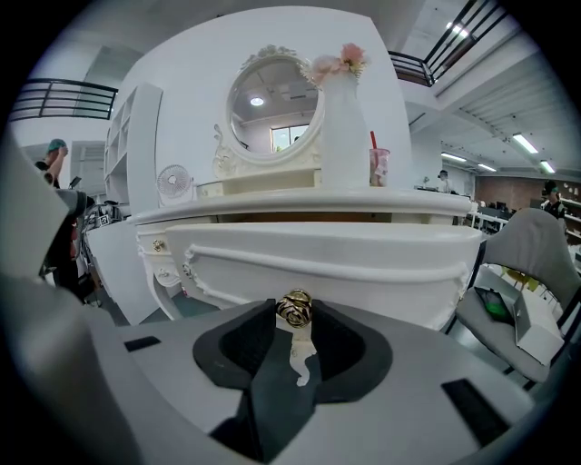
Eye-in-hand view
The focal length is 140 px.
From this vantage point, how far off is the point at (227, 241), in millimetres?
Estimated at 127 mm.
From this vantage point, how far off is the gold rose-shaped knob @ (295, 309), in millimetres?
Estimated at 98 mm.
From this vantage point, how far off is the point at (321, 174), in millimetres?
Estimated at 260 mm.
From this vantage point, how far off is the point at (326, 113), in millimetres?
Estimated at 209 mm.
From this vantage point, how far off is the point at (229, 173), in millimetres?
Estimated at 627 mm.
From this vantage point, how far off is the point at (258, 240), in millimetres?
Estimated at 118 mm.
